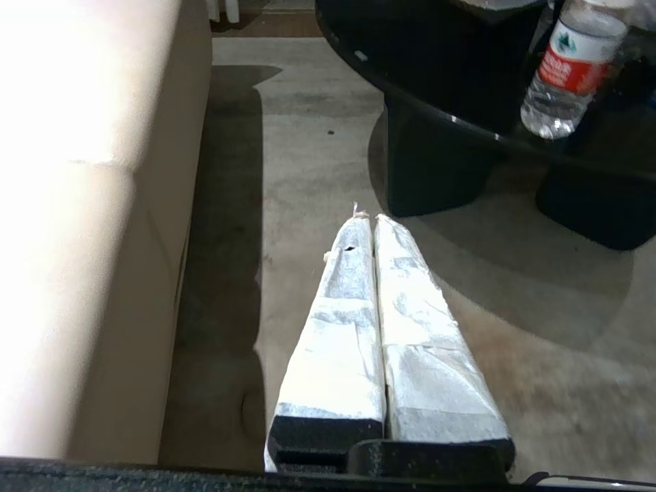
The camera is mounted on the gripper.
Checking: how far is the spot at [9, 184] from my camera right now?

The spot at [9, 184] sits about 43.5 cm away.

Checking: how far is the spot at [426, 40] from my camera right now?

The spot at [426, 40] sits about 67.8 cm away.

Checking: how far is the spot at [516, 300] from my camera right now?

The spot at [516, 300] sits about 88.9 cm away.

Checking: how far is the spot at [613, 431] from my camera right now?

The spot at [613, 431] sits about 72.6 cm away.

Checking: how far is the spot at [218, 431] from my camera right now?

The spot at [218, 431] sits about 70.6 cm away.

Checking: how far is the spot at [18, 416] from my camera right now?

The spot at [18, 416] sits about 28.5 cm away.

